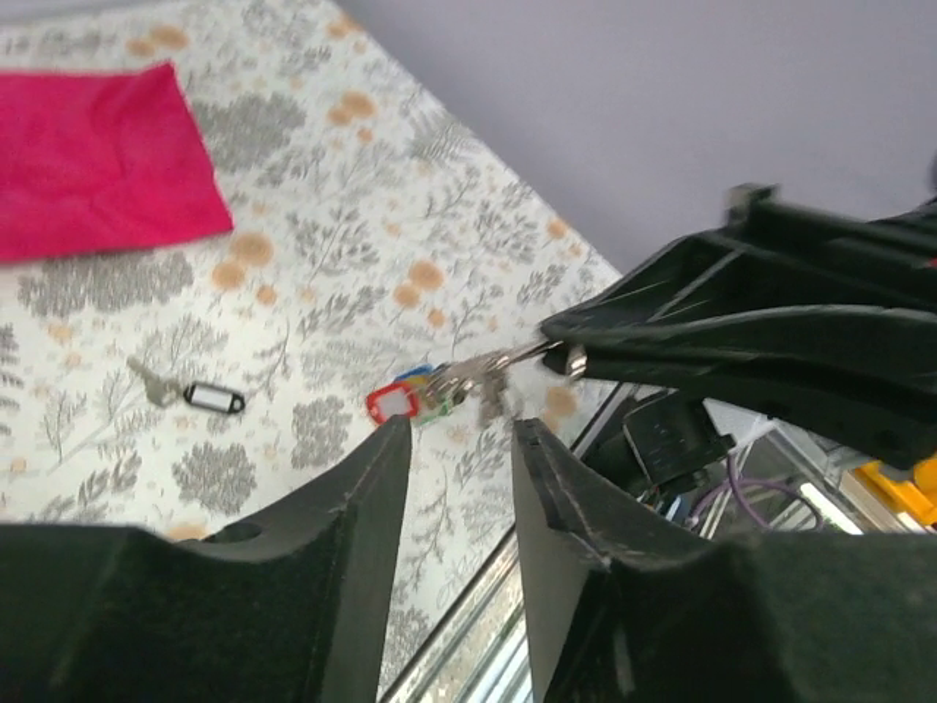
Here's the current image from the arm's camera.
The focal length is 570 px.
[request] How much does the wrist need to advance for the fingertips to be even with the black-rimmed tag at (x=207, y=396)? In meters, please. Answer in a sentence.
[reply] In the pointing direction, the distance still to close between the jaws and the black-rimmed tag at (x=207, y=396) is 0.197 m.
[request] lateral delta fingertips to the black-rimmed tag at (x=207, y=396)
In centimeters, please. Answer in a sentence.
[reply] Lining my fingers up with the black-rimmed tag at (x=207, y=396) takes a sideways move of 21.6 cm to the left.
